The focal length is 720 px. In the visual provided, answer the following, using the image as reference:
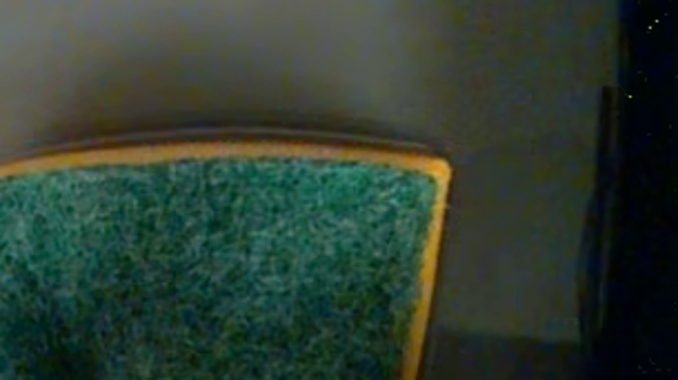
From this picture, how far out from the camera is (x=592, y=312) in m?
0.10

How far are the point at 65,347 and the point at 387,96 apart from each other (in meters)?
0.05

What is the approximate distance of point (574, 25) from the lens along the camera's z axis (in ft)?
0.32

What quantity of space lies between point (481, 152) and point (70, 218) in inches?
2.07

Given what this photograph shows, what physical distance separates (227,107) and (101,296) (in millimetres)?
30

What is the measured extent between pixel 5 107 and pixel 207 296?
0.134 feet

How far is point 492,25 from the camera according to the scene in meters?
0.10

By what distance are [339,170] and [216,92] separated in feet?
0.07

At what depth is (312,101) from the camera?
97mm

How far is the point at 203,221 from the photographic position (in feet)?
0.27

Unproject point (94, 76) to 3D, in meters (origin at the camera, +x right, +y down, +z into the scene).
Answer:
(-0.033, -0.015, 0.096)

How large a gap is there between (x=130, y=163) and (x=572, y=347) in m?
0.06

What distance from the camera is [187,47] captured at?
0.10 m

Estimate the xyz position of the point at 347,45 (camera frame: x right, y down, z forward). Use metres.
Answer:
(0.001, -0.019, 0.097)

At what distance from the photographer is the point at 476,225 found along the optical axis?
0.10 m

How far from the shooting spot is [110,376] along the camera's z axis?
0.09 m

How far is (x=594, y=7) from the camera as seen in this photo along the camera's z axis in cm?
9.7

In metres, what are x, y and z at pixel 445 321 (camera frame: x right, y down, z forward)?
(0.014, 0.017, 0.096)
